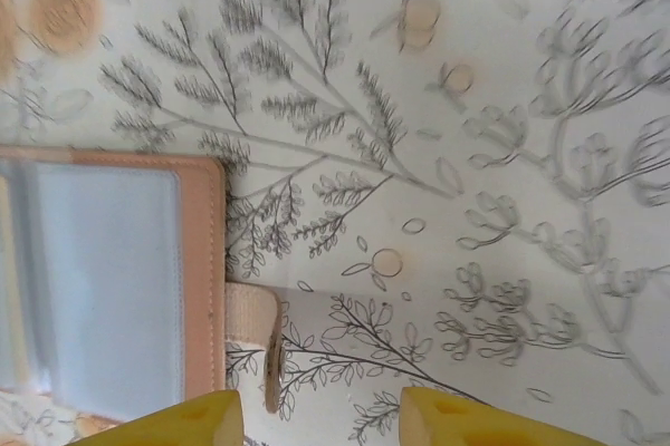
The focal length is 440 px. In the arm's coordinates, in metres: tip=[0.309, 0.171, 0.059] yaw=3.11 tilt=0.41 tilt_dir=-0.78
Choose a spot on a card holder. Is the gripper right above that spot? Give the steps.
Card holder: pixel (91, 250)
Going straight down, the gripper lands at: (365, 331)
Error right in the image: about -0.104 m
Error up in the image: about 0.023 m
Image right, in the arm's axes = (cos(yaw), sin(yaw)) = (cos(3.11), sin(3.11)) = (-1.000, 0.032)
Image up, in the arm's axes = (-sin(yaw), cos(yaw)) = (-0.032, -1.000)
Move = error right * image right + error up * image up = -0.104 * (-1.000, 0.032) + 0.023 * (-0.032, -1.000) = (0.103, -0.026) m
Goal = tip + move = (0.309, 0.171) + (0.103, -0.026) = (0.412, 0.145) m
Length of the move = sqrt(0.103^2 + (-0.026)^2) = 0.106 m
Lined up (within 0.02 m)? 0.106 >= 0.02, so no
